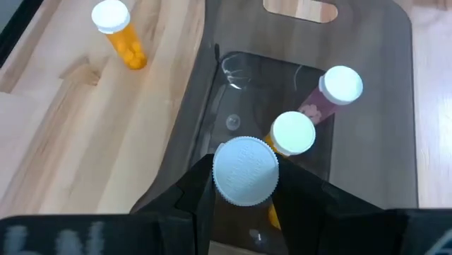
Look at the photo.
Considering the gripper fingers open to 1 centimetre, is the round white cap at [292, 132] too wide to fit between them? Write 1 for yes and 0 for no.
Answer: 1
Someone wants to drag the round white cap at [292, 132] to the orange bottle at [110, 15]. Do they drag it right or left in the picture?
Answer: left
